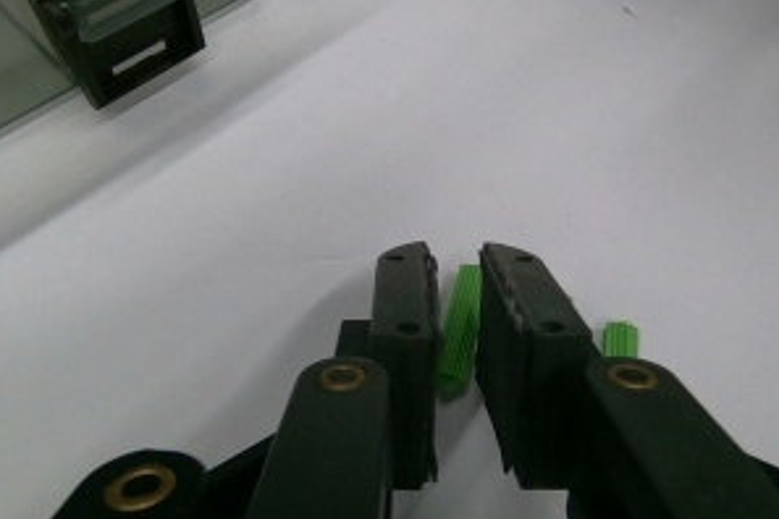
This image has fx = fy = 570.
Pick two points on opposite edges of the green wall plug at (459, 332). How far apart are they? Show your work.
Physical size ≈ 2.7 cm
Opposite edges: (452, 400), (468, 265)
Size in pixels = √((468 − 452)² + (400 − 265)²) = 136 px
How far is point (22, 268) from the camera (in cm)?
10.5
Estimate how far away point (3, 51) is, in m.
0.100
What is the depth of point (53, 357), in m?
0.100
